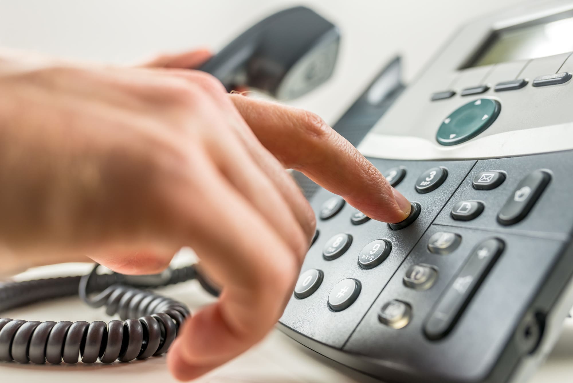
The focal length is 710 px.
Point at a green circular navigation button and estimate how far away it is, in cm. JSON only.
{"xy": [468, 121], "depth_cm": 25.8}
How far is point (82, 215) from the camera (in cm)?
17.0
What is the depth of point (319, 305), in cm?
22.9
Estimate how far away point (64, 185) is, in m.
0.167
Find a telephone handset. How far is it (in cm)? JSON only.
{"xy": [280, 55], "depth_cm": 44.1}
